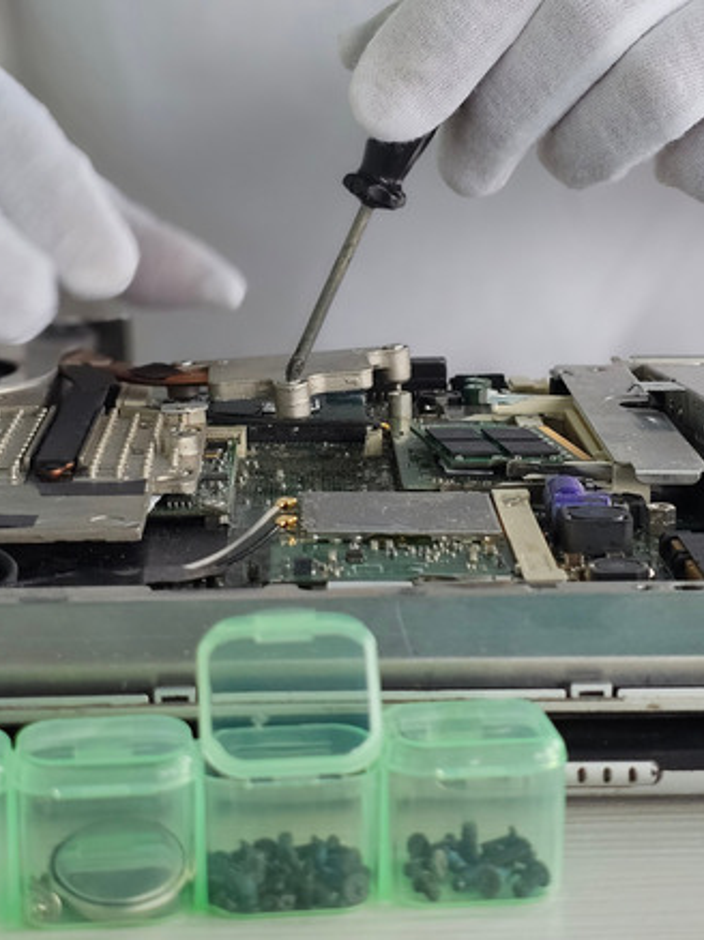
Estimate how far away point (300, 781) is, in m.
0.371
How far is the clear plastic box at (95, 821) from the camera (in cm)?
37.0
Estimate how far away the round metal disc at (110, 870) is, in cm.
37.0
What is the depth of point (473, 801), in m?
0.376
